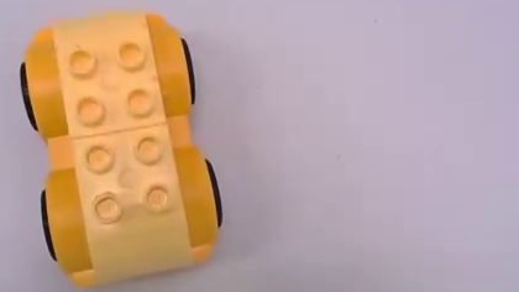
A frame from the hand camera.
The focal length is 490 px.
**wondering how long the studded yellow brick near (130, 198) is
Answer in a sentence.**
The longest side of the studded yellow brick near (130, 198) is approximately 8.9 cm.

